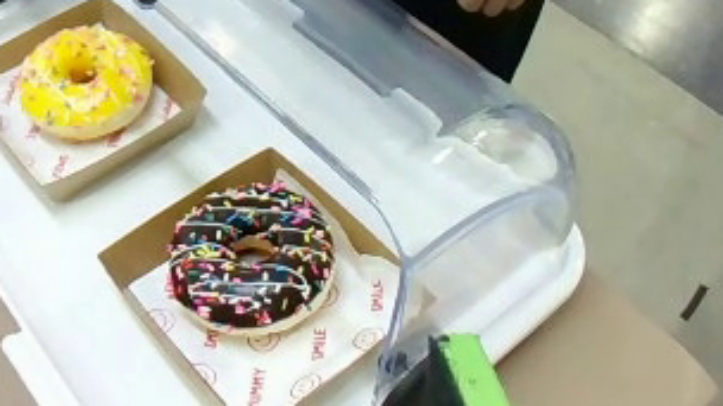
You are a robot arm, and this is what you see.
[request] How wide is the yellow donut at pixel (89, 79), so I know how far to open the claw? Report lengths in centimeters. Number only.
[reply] 9.0
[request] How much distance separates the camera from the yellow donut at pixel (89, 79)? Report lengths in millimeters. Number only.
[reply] 603
